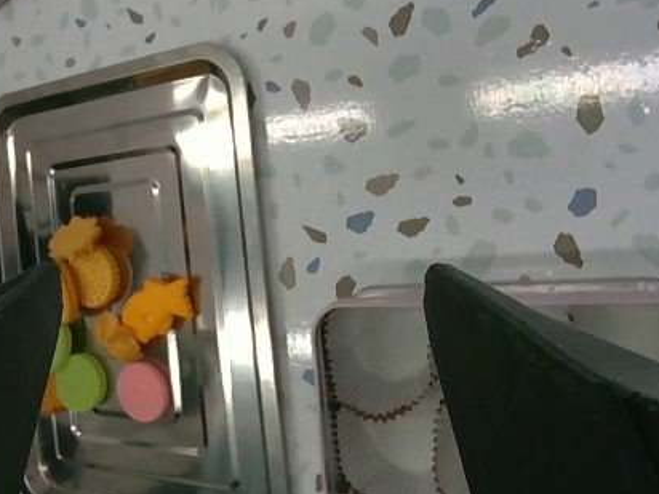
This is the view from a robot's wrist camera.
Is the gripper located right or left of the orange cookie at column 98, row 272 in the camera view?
Right

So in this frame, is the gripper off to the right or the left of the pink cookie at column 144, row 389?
Right

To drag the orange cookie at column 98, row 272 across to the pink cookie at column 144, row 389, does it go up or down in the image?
Down

